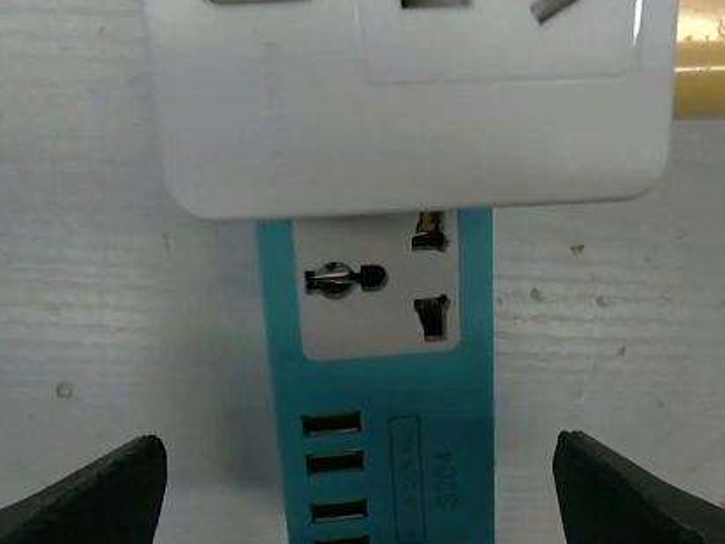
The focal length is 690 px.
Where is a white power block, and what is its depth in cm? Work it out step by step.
Location: (361, 60)
Opposite edges: (153, 62), (673, 62)
Size in pixels = 673 - 153 = 520 px
Actual size ~ 5.9 cm
Distance from the camera = focal length * actual size / size in pixels = 690 * 5.9 / 520 = 7.8 cm
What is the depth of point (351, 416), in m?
0.14
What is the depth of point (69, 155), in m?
0.16
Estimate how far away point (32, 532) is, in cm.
9.5
